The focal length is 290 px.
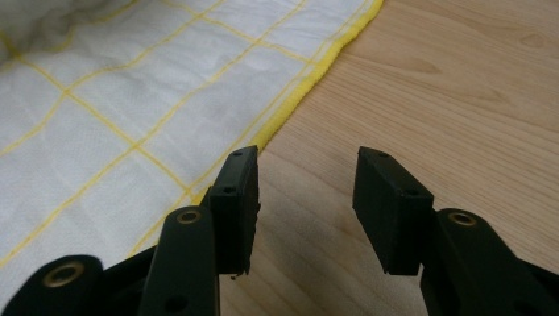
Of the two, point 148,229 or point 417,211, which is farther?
point 148,229

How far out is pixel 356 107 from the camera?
0.484 ft

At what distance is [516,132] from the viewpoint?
5.47 inches

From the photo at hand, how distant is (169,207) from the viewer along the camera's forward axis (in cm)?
12.0

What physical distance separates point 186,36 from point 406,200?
16.1cm

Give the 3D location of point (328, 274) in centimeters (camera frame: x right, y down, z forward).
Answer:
(1.9, 4.4, 10.7)

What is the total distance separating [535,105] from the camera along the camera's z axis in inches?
5.80

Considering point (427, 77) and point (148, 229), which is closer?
point (148, 229)

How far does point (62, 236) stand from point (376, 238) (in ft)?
0.390

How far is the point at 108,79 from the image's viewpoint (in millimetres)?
151

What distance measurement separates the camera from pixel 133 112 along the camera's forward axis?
0.466 ft

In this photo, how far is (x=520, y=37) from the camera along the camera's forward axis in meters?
0.175

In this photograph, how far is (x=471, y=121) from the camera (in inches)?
5.61

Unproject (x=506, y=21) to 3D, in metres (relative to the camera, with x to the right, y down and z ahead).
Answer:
(0.146, -0.087, 0.183)

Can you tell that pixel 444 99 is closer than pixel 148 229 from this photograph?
No

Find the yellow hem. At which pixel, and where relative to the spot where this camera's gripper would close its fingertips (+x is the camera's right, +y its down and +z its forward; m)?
[310, 79], offset (0.008, -0.048, 0.041)

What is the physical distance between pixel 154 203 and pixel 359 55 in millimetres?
135

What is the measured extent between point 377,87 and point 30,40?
8.27 inches
